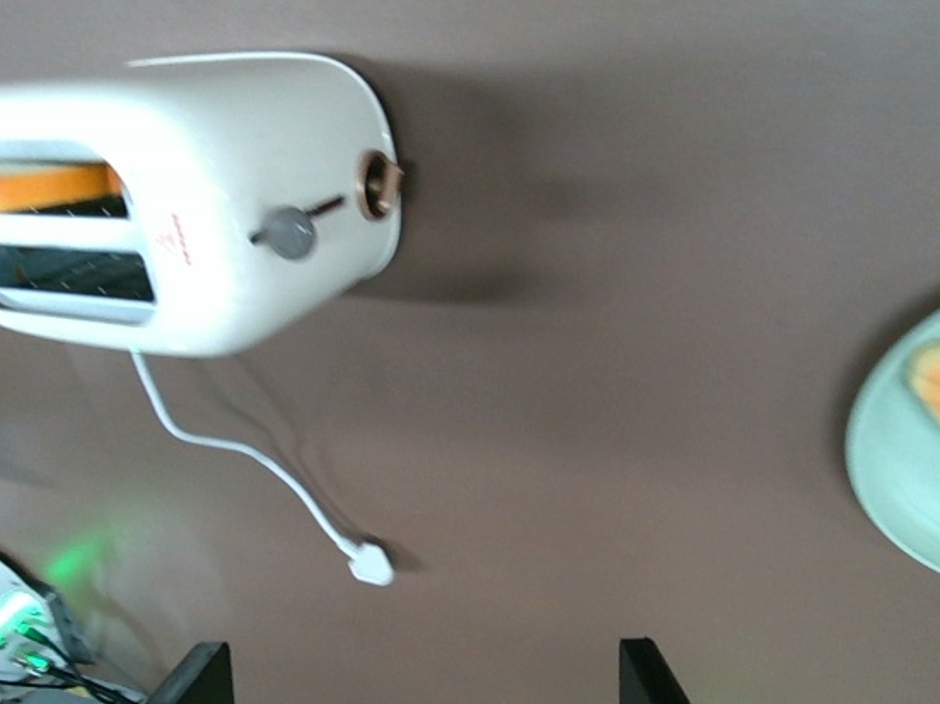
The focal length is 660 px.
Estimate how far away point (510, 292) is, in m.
0.422
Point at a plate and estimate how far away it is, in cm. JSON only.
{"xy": [925, 488], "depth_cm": 37.1}
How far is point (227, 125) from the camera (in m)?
0.284
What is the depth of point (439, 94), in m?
0.378
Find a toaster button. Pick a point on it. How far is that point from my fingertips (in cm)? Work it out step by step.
Where the fingertips would meet: pixel (432, 636), depth ≈ 15.5 cm
Toaster button: pixel (287, 232), depth ≈ 28.7 cm
Forward = object depth - fingertip depth = 28.7 - 15.5 = 13.2 cm
Right of the fingertips ≈ -7.2 cm
Down from the fingertips ≈ -13.1 cm
Distance = sqrt(forward^2 + right^2 + down^2) = sqrt(13.2^2 + (-7.2)^2 + (-13.1)^2) = 19.9 cm
